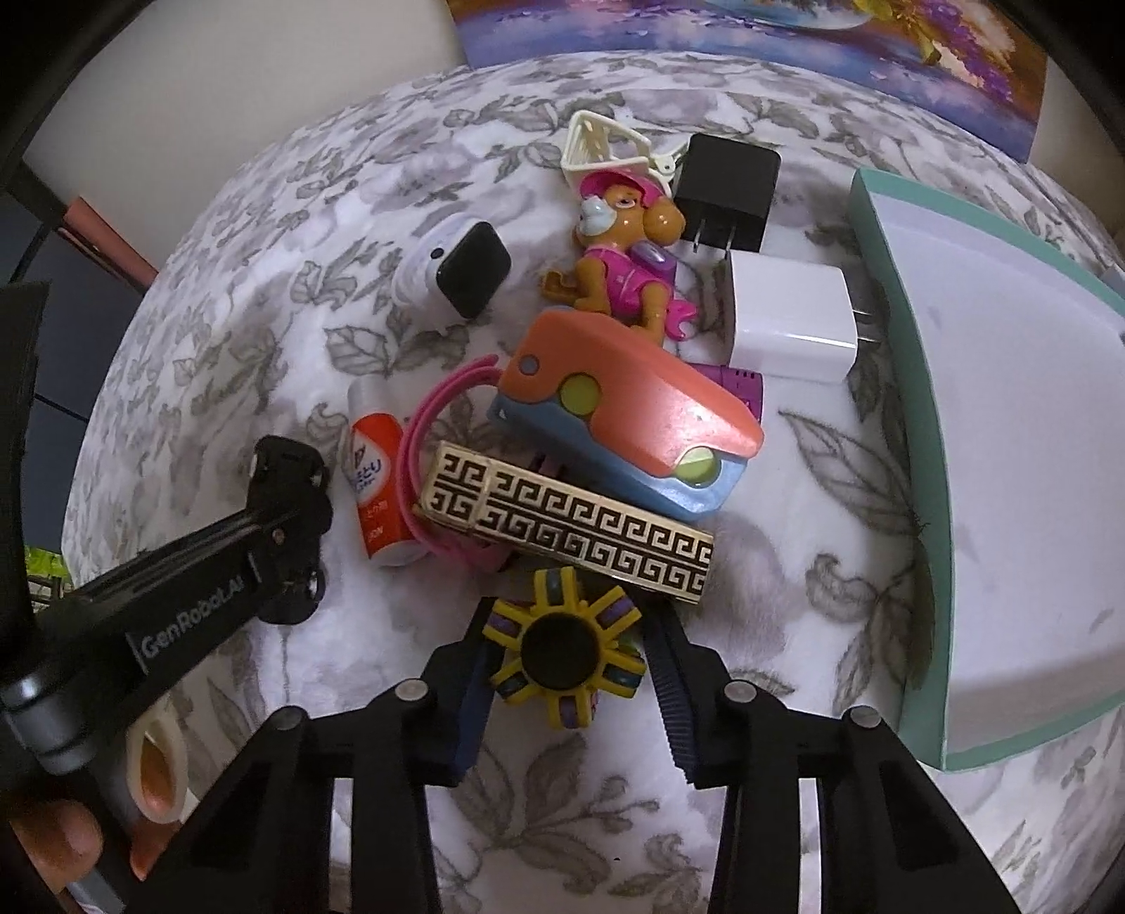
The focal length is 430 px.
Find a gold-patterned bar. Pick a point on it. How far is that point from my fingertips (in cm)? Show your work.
Where the fingertips would meet: at (574, 614), depth: about 12.9 cm
Gold-patterned bar: at (562, 515), depth: about 10.9 cm
Forward = object depth - fingertip depth = 10.9 - 12.9 = -2.0 cm
Right of the fingertips: about -0.3 cm
Down from the fingertips: about -3.1 cm
Total distance = sqrt(forward^2 + right^2 + down^2) = sqrt((-2.0)^2 + (-0.3)^2 + (-3.1)^2) = 3.7 cm
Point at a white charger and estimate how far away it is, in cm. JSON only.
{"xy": [792, 326], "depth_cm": 11.2}
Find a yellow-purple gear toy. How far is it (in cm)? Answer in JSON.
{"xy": [565, 645], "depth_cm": 9.4}
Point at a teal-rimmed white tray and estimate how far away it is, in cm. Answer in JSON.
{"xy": [905, 392], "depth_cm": 11.2}
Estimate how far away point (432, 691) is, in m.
0.077
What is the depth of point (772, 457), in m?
0.129
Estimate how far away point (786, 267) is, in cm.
11.6
